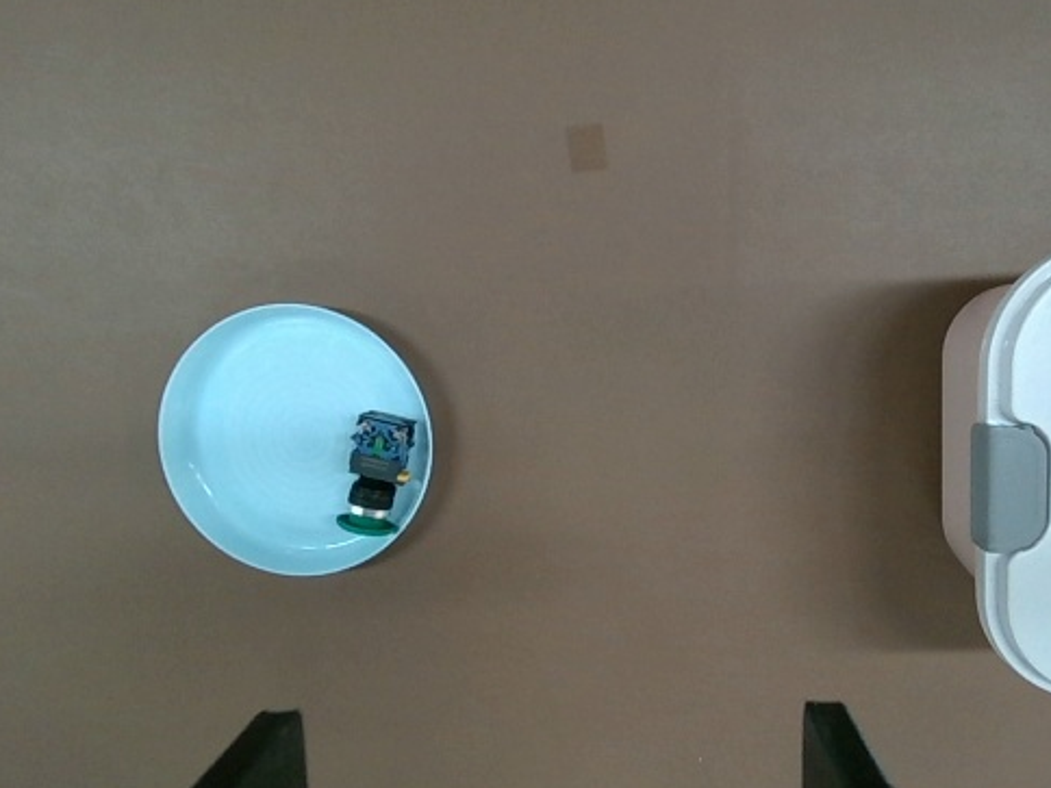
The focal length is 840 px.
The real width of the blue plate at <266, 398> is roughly 0.182 meters.
